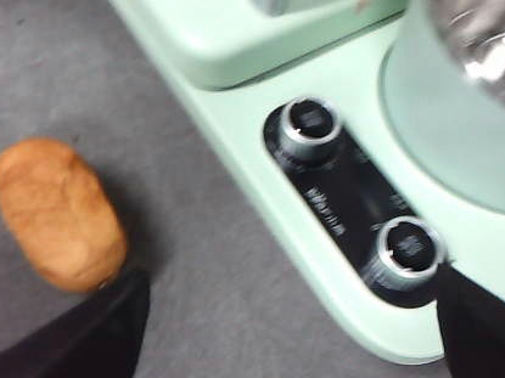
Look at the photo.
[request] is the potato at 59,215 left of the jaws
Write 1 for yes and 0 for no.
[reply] 1
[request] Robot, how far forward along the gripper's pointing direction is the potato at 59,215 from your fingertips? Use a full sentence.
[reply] Only counting the approach direction, the potato at 59,215 is forward of the fingertip plane by 149 mm.
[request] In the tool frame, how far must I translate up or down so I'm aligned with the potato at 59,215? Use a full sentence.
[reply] The up/down move of the end effector in its own frame that lines it up with the potato at 59,215 is 61 mm down.
